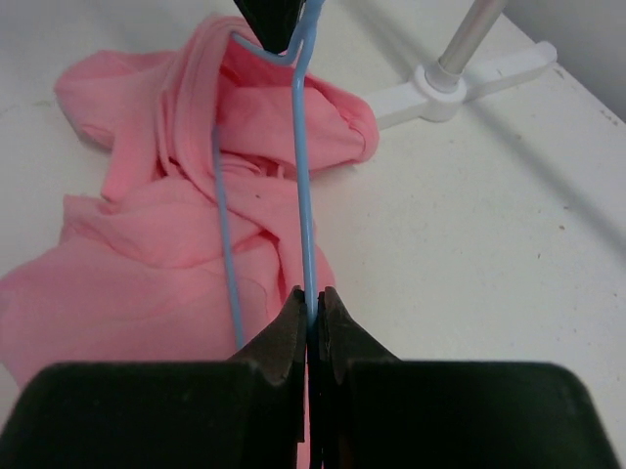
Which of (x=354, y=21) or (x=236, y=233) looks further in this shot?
(x=354, y=21)

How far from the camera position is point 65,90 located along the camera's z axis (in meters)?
0.278

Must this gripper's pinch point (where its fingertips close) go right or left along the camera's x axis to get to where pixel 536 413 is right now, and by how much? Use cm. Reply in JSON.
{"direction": "right", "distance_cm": 2.0}

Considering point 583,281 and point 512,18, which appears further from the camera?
point 512,18

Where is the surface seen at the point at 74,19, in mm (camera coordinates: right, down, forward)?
(-220, -198, 344)

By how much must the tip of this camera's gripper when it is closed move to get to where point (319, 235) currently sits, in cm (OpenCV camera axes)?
(0.3, -2.4, 14.5)

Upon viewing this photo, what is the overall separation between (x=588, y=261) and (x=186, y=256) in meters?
0.338

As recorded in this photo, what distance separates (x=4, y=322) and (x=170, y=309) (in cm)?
8.1

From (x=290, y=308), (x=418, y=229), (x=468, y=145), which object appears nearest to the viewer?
(x=290, y=308)

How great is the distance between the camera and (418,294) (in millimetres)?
288

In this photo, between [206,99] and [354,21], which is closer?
[206,99]

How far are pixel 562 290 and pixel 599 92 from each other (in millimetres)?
340

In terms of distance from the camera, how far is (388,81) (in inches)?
15.52

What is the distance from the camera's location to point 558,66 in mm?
477

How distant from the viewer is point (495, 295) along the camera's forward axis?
0.991ft

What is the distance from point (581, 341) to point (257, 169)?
0.922 ft

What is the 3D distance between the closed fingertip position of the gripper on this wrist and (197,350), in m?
0.082

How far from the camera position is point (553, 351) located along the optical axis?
0.290 m

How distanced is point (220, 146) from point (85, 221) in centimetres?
9.5

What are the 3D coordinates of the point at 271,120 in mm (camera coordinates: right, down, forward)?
(-31, -77, 254)

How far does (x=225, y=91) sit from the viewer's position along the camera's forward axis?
0.256 metres

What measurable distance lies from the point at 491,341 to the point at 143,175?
272 mm

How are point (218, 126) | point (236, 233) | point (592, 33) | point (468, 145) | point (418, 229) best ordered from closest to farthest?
point (236, 233) → point (218, 126) → point (418, 229) → point (468, 145) → point (592, 33)

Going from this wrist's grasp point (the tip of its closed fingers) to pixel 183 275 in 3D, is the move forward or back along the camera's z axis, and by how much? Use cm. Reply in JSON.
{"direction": "forward", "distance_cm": 5.9}

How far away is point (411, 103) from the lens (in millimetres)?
357

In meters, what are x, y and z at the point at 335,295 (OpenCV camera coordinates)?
(0.006, 0.020, 0.135)

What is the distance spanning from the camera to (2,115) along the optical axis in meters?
0.285
